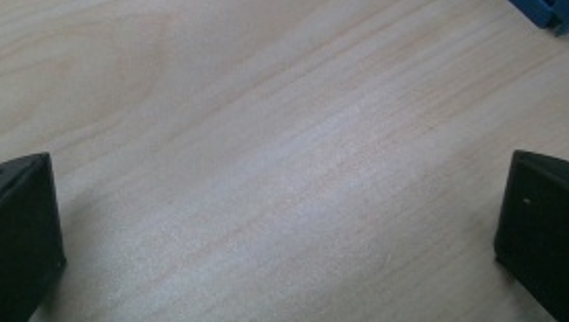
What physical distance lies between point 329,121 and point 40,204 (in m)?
0.069

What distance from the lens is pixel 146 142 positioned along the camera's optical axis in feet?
0.349

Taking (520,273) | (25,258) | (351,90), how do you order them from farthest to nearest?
(351,90) → (520,273) → (25,258)

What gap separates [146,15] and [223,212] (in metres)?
0.062

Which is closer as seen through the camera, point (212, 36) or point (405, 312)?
point (405, 312)

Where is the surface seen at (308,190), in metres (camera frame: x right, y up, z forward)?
(0.005, -0.007, 0.106)

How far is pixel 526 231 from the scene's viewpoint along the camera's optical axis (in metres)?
0.085

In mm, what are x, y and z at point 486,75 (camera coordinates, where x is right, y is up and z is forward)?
(53, 23, 124)

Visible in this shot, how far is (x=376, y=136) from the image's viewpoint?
0.113 m

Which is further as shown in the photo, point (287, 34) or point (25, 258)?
point (287, 34)

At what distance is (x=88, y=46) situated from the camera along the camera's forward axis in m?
0.116

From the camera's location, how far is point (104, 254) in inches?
3.73

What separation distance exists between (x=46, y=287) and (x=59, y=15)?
78 mm

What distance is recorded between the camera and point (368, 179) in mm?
108

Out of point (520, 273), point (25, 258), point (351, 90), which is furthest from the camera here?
point (351, 90)

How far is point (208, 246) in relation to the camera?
0.321 feet

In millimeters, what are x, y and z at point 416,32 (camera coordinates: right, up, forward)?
(36, 36, 128)

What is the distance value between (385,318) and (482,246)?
0.091 feet

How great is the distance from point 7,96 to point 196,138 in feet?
0.167

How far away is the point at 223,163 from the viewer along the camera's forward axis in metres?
0.106

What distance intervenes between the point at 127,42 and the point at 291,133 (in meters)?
0.052

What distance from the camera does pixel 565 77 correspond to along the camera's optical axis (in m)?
0.126

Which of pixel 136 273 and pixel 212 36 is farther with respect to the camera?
pixel 212 36
